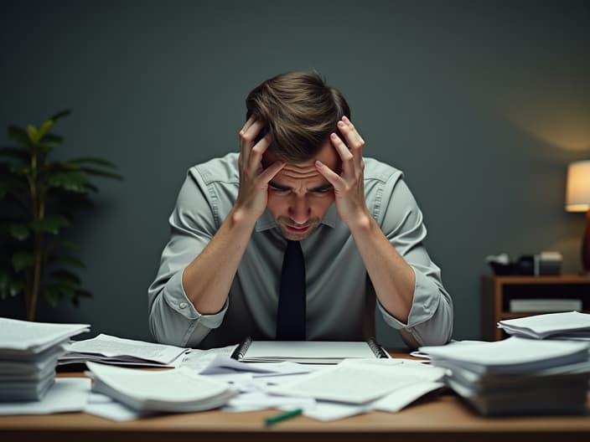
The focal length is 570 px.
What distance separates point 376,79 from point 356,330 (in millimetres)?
2075

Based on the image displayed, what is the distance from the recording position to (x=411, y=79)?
3273mm

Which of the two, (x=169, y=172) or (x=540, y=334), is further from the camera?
(x=169, y=172)

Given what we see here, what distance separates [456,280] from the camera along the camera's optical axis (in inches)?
127

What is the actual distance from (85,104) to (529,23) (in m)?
2.56

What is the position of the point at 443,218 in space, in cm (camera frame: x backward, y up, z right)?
(-326, 2, 84)

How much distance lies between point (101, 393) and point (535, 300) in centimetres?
257

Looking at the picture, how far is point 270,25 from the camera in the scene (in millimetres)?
3254

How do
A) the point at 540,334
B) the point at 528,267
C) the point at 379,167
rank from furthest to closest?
the point at 528,267, the point at 379,167, the point at 540,334

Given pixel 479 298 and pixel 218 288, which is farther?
pixel 479 298

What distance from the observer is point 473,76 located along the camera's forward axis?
3.29m

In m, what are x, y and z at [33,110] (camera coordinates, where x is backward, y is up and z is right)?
(-3.22, 0.62, -1.47)

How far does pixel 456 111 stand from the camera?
10.8ft

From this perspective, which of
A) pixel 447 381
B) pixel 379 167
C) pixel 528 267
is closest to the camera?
pixel 447 381

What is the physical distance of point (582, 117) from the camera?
3332 millimetres

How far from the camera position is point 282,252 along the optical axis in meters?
1.48

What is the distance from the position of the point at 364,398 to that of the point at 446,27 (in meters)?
2.98

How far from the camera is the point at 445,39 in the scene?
328 centimetres

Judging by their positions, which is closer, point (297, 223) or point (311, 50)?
point (297, 223)

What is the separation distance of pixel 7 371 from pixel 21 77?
9.51ft

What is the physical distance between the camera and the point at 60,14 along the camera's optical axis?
321 cm

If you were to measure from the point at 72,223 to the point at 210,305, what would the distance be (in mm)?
2176

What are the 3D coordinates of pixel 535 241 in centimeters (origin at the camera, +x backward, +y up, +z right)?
(-327, -12, 137)
